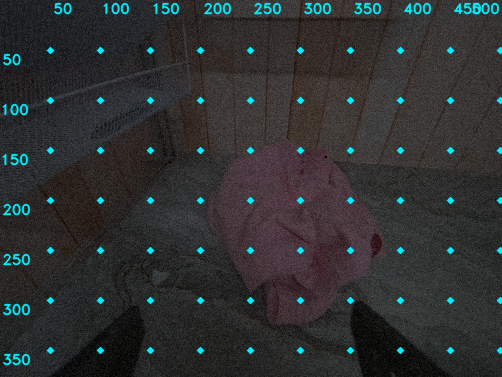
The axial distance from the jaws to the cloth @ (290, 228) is 11.3 cm.
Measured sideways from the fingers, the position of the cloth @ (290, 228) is 4.6 cm to the right.
